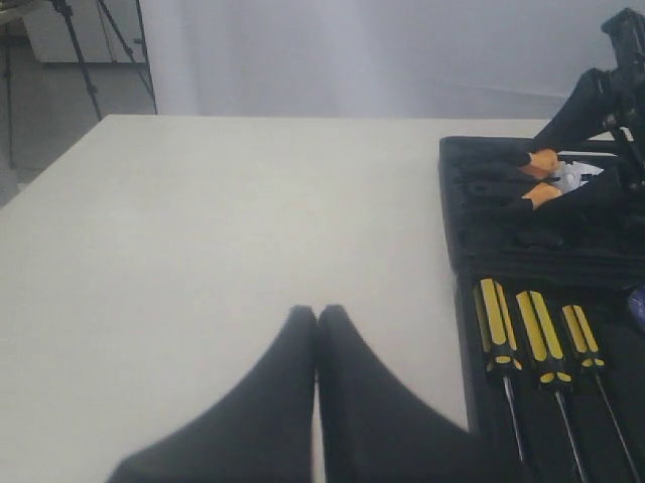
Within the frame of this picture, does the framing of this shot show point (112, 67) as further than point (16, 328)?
Yes

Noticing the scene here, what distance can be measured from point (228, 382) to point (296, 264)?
127 millimetres

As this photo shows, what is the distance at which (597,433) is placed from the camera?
10.86 inches

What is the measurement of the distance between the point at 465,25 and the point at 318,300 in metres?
0.590

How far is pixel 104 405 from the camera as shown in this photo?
312 millimetres

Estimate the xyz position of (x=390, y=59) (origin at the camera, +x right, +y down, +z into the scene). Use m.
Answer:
(0.115, -0.262, 0.817)

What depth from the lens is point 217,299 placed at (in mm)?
388

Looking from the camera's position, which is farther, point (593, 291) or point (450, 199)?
point (450, 199)

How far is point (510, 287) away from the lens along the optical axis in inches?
14.41

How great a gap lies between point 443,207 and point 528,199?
3.06 inches

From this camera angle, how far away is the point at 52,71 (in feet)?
10.899

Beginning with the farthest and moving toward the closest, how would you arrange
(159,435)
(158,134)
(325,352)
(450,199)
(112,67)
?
(112,67)
(158,134)
(450,199)
(159,435)
(325,352)

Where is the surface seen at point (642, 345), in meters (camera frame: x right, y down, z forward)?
(0.211, 0.083, 0.329)

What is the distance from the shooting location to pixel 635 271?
1.227 feet

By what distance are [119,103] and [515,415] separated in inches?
114.35

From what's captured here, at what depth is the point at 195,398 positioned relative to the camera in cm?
31.4

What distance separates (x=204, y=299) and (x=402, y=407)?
33.5 centimetres

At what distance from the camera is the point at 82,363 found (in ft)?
1.110

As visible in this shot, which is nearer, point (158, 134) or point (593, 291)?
point (593, 291)

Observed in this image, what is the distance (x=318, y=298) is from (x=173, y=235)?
6.22 inches

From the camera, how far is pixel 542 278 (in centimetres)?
36.7

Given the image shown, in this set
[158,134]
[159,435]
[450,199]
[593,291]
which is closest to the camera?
[159,435]

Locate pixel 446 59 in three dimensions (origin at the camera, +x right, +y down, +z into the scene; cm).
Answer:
(20.6, -26.0, 81.2)
